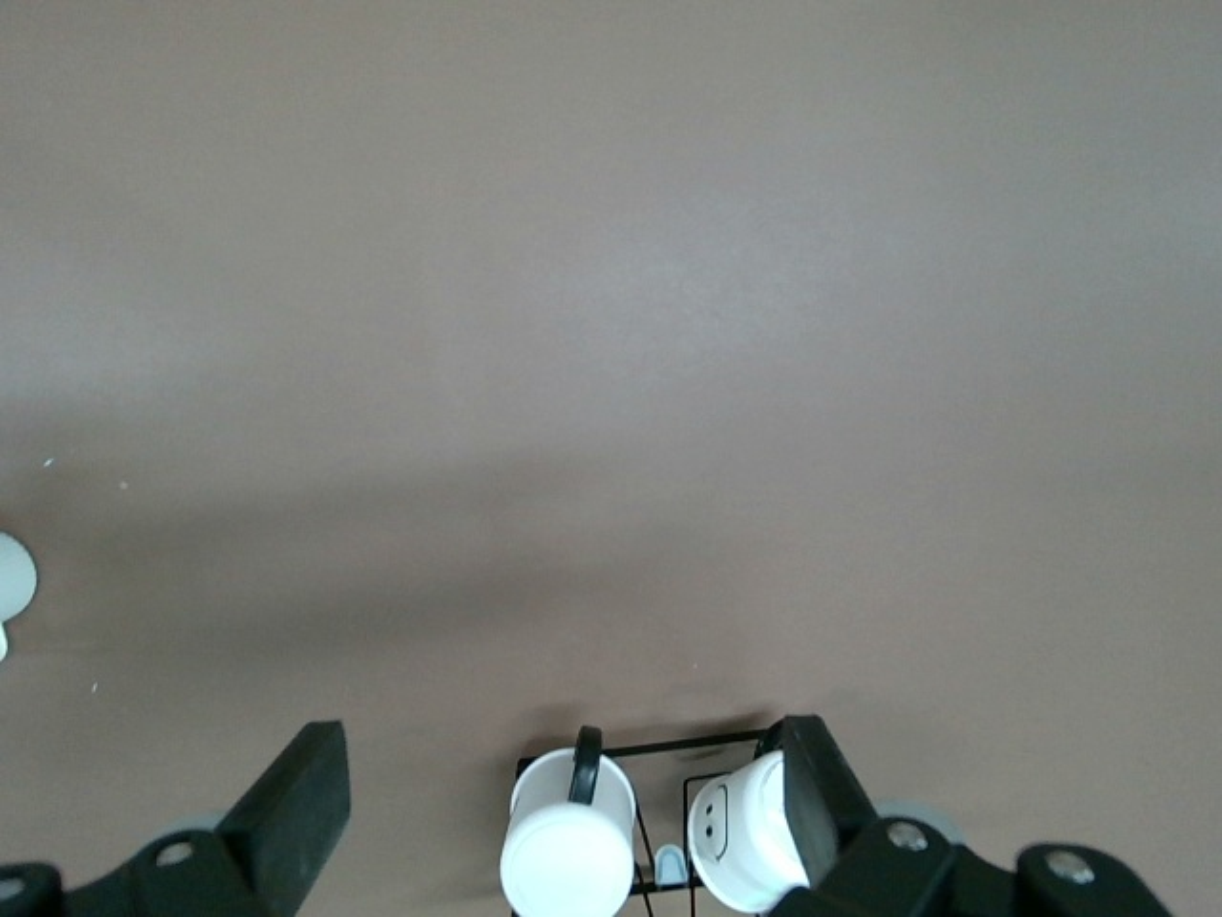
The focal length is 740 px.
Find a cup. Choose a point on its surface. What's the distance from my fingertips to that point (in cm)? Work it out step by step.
Where the fingertips would meet: at (567, 730), depth ≈ 16.4 cm
Cup: at (566, 854), depth ≈ 47.4 cm
Ahead = object depth − fingertip depth = 47.4 − 16.4 = 31.0 cm
Right of the fingertips ≈ -2.1 cm
Down from the fingertips ≈ 19.4 cm
Total distance = √(ahead² + right² + down²) = √(31.0² + (-2.1)² + 19.4²) = 36.6 cm
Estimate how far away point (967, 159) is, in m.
0.572
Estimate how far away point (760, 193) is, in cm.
57.2
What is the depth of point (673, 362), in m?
0.587
